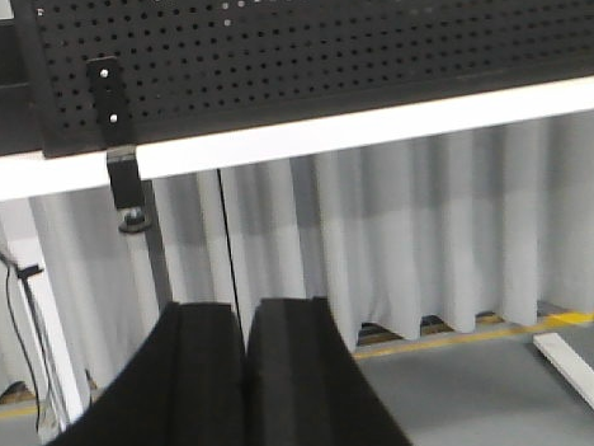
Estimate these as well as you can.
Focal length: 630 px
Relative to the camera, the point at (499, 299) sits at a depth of 1.71 metres.
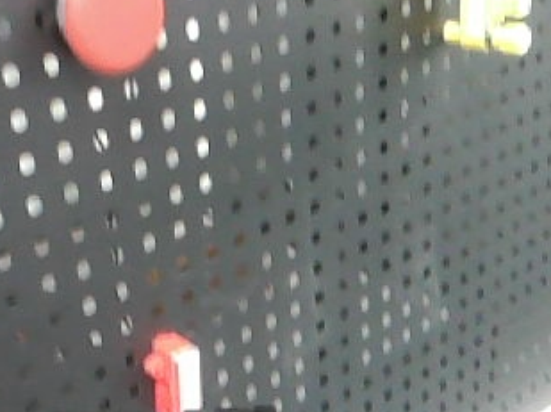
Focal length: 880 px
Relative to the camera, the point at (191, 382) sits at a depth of 0.35 metres.
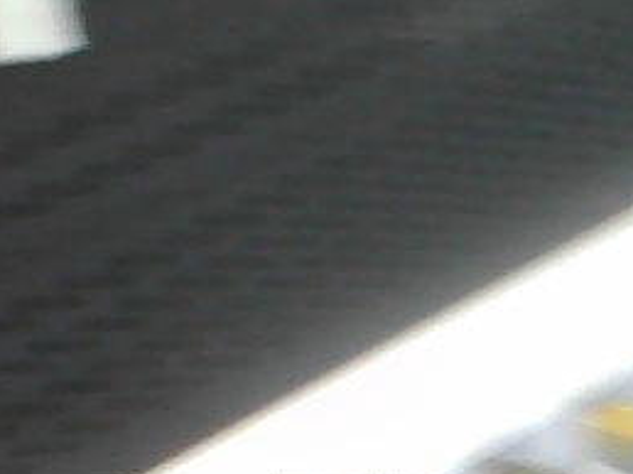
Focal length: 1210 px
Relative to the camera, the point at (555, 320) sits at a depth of 0.43 metres.
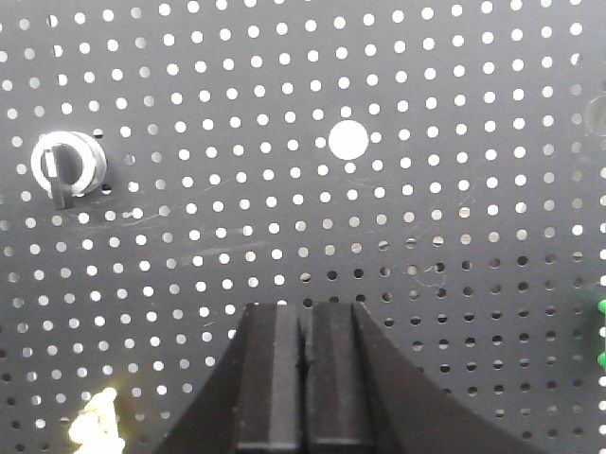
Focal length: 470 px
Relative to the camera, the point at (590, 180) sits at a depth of 0.28 metres.
